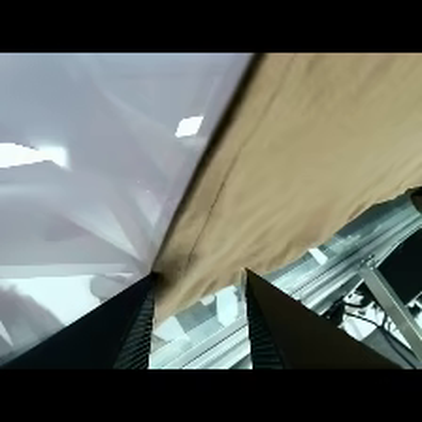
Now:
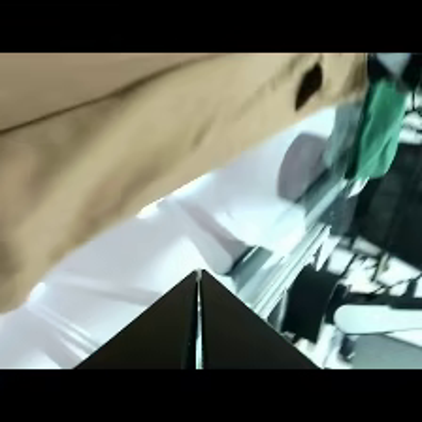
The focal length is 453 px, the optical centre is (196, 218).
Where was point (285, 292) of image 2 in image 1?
[398, 244]
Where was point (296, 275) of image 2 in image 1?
[415, 232]
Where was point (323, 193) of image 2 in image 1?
out of view
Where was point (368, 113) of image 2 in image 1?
out of view
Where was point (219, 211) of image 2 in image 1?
out of view
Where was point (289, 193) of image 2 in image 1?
out of view
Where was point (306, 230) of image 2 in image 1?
out of view
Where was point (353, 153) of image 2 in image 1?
out of view
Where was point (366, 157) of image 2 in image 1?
out of view
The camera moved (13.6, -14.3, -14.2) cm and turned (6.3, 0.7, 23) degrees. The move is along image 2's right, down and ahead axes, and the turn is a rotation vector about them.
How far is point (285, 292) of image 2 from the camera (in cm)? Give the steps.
Match in image 1: (398, 244)
Lens distortion: small
Corrected for the turn = (398, 244) rotated by (-6.3, -0.7, -23) degrees = (396, 213)
Parallax in x = 396 - 285 = 111 px
Pixels from centre = 396 - 196 = 200 px
Depth = (focal length * move right - pixels from centre * move ahead) / parallax = (453 * 13.6 - 200 * (-14.2)) / 111 = (6160.8 - (-2840)) / 111 = 9000.8 / 111 = 81.1 cm
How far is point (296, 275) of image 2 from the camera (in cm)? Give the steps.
Match in image 1: (415, 232)
Lens distortion: small
Corrected for the turn = (415, 232) rotated by (-6.3, -0.7, -23) degrees = (406, 195)
Parallax in x = 406 - 296 = 110 px
Pixels from centre = 406 - 196 = 210 px
Depth = (focal length * move right - pixels from centre * move ahead) / parallax = (453 * 13.6 - 210 * (-14.2)) / 110 = (6160.8 - (-2982)) / 110 = 9142.8 / 110 = 83.1 cm
